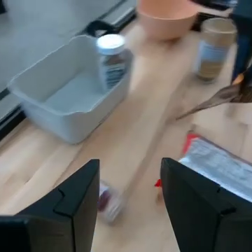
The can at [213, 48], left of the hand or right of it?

Right

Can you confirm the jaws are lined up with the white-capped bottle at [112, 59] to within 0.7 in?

No

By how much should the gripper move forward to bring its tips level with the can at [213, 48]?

33.6 cm

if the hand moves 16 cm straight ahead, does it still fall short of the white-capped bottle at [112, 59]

Yes

